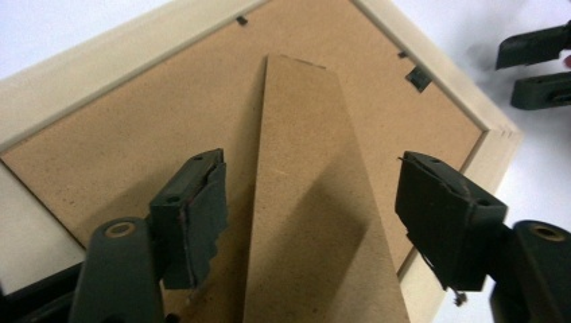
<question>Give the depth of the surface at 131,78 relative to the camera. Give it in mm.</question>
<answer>Roughly 135 mm from the viewpoint.</answer>
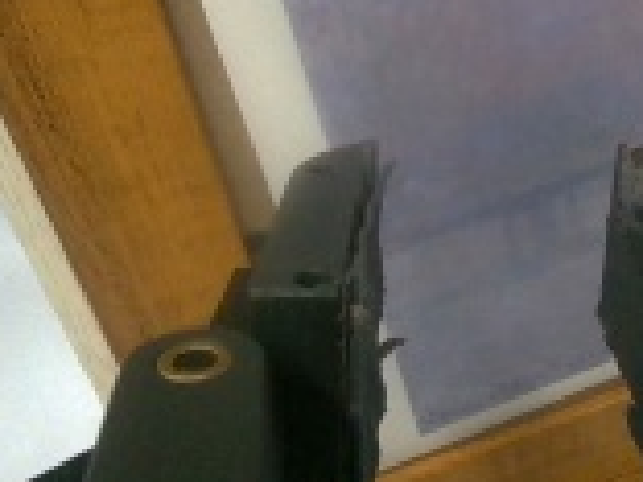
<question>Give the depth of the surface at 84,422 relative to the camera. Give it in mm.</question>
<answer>Roughly 220 mm from the viewpoint.</answer>
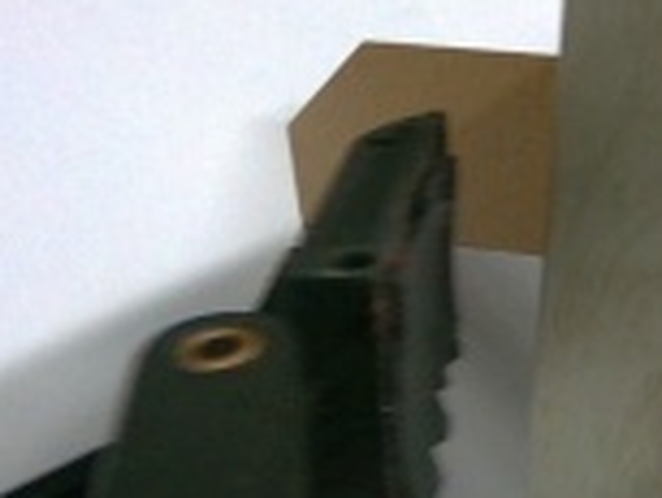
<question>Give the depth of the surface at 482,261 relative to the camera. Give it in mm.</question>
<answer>Roughly 302 mm from the viewpoint.</answer>
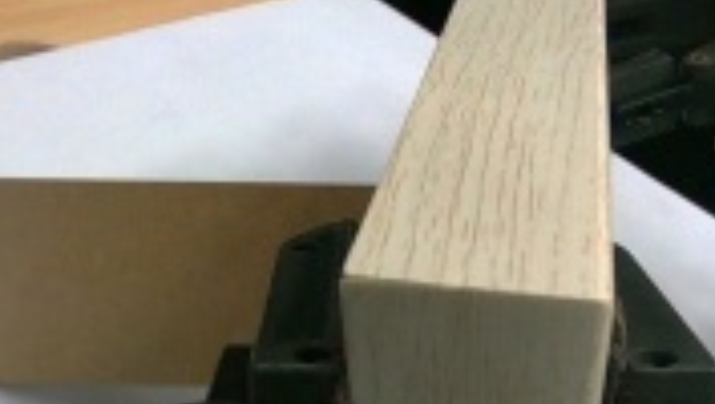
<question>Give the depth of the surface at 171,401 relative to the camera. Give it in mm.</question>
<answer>Roughly 278 mm from the viewpoint.</answer>
